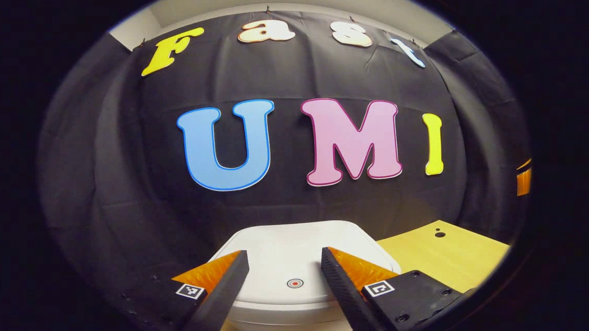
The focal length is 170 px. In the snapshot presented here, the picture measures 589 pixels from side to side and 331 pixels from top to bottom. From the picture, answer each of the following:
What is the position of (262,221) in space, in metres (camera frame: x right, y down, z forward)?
(-0.110, 0.221, 0.532)

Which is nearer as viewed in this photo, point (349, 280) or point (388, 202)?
point (349, 280)

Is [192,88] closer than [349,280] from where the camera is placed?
No

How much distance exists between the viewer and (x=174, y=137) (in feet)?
1.524

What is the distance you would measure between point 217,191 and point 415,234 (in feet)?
2.816

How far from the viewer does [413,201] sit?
1.790ft

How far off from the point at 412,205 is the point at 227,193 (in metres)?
0.725

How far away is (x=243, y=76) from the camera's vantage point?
475mm

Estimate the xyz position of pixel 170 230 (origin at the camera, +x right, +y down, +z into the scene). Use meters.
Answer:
(-0.514, 0.300, 0.494)

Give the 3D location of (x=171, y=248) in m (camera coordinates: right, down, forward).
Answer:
(-0.547, 0.415, 0.496)

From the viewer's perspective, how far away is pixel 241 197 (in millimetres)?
513

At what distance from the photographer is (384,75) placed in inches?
19.54

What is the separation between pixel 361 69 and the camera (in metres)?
0.496

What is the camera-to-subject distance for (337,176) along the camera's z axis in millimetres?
521

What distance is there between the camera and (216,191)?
0.501 m

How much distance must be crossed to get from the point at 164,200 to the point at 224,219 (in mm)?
268

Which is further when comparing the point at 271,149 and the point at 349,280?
the point at 271,149

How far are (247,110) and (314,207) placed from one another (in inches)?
16.69

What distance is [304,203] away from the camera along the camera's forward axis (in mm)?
535

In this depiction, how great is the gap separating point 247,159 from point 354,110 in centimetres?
39.9

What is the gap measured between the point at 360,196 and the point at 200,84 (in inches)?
28.49
